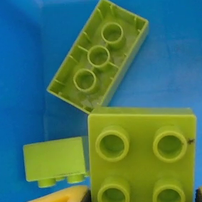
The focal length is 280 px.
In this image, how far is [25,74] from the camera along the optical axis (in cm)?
16.8

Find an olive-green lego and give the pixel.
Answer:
[142,175]

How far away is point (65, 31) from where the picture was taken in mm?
191

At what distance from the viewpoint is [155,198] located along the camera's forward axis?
0.080 meters

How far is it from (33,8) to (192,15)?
10.3 centimetres

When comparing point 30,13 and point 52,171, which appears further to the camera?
point 30,13

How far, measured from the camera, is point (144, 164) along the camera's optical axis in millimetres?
82

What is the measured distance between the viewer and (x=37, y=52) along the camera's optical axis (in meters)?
0.186

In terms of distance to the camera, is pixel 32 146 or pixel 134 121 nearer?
pixel 134 121

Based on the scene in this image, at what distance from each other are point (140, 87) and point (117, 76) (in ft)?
0.078

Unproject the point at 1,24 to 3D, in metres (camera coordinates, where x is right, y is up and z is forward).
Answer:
(-0.050, 0.039, 0.149)

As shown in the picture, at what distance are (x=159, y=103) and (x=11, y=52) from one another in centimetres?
9.1

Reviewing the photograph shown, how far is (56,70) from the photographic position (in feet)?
0.620

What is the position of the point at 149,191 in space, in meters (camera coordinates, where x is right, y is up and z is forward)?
(0.015, -0.027, 0.083)

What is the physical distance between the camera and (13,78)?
0.511 feet

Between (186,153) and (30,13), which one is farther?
(30,13)

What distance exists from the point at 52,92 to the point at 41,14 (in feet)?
0.206

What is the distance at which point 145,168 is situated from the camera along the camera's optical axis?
0.268 ft
